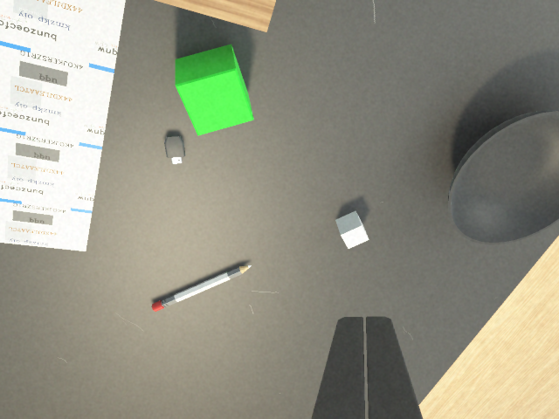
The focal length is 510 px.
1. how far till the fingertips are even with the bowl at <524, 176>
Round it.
Roughly 0.40m.
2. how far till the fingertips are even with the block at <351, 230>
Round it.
Roughly 0.34m.
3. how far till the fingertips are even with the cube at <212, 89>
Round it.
Roughly 0.24m.
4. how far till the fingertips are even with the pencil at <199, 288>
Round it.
Roughly 0.33m.
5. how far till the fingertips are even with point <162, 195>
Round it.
Roughly 0.30m.
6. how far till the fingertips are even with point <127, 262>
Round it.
Roughly 0.31m.
